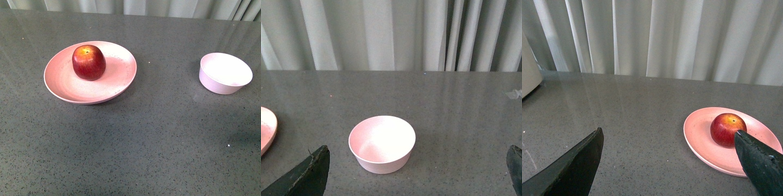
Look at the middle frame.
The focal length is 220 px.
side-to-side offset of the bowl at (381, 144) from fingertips Roughly 1.8 inches left for the bowl at (381, 144).
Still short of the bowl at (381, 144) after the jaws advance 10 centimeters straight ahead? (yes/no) Yes
